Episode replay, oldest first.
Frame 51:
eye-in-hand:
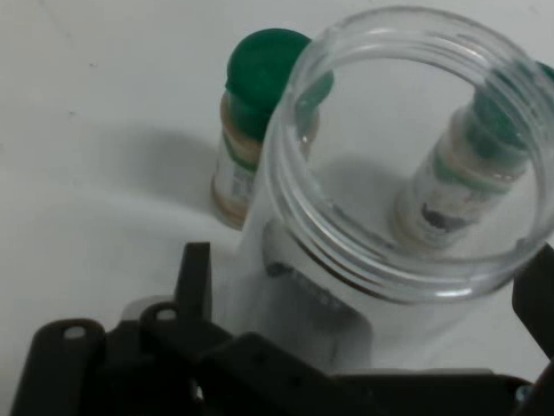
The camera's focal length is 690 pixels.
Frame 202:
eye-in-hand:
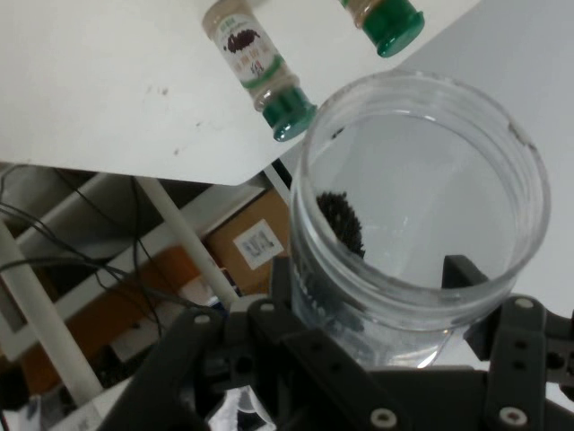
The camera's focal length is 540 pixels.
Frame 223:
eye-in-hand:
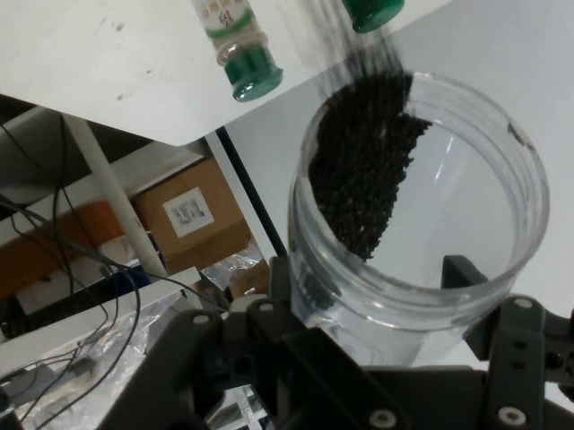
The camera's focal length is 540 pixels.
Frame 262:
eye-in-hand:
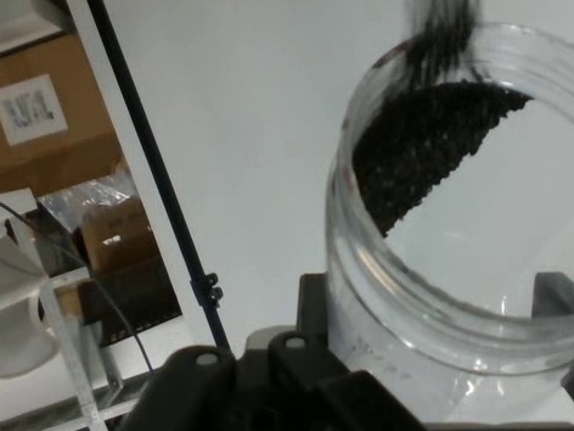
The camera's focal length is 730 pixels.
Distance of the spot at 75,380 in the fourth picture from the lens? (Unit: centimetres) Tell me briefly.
Somewhere near 358.5 cm.

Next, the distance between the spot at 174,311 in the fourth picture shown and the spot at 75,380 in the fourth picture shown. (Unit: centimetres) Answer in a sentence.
My estimate is 196.9 cm.

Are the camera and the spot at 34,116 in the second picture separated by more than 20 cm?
Yes.

